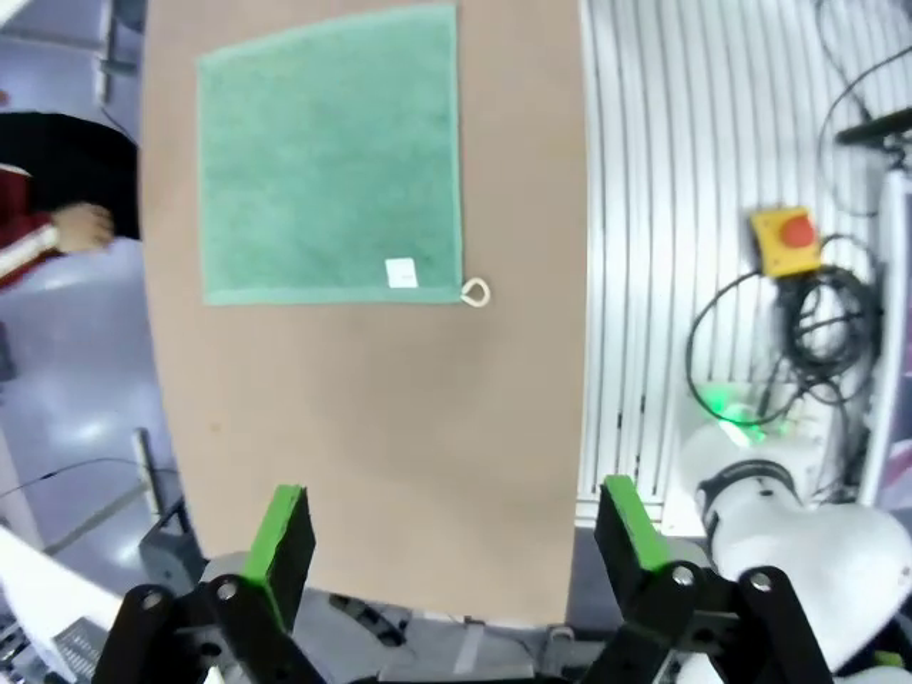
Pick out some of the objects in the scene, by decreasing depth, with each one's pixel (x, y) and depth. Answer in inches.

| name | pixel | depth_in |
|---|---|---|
| green towel | [329, 150] | 21.3 |
| yellow emergency stop button | [787, 240] | 19.5 |

